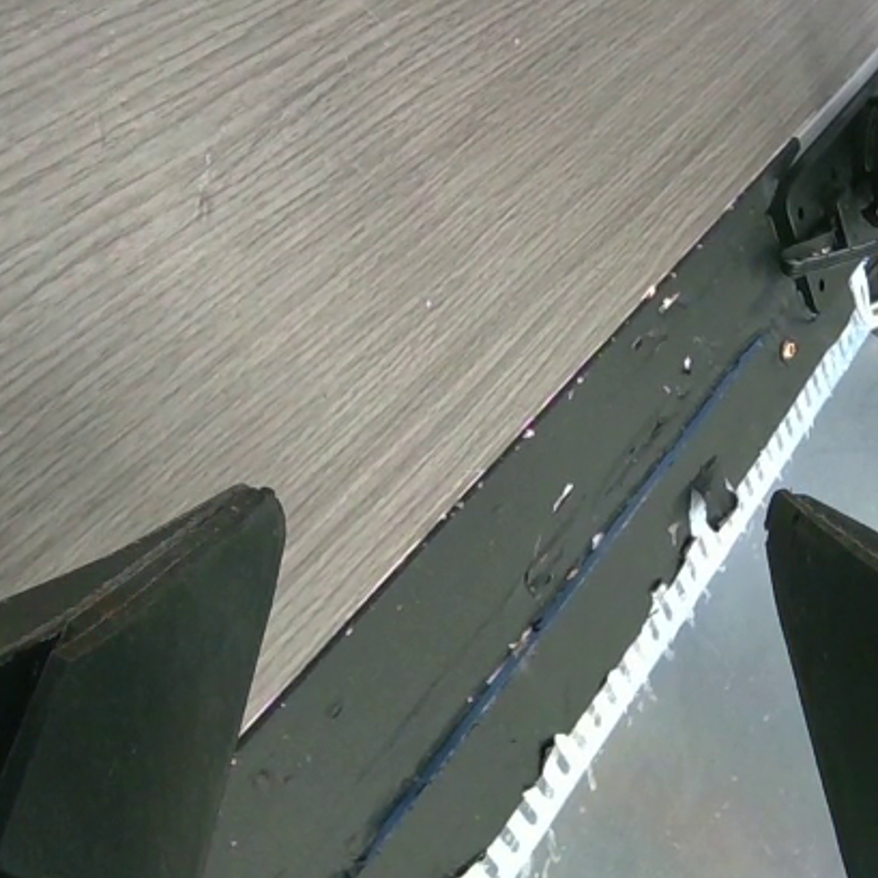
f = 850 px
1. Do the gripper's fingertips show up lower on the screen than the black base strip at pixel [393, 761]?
No.
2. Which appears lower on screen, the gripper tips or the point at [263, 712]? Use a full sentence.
In the picture, the point at [263, 712] appears lower than the gripper tips.
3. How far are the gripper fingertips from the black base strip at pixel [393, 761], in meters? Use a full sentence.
Right now, the black base strip is 0.148 meters from the gripper tips.
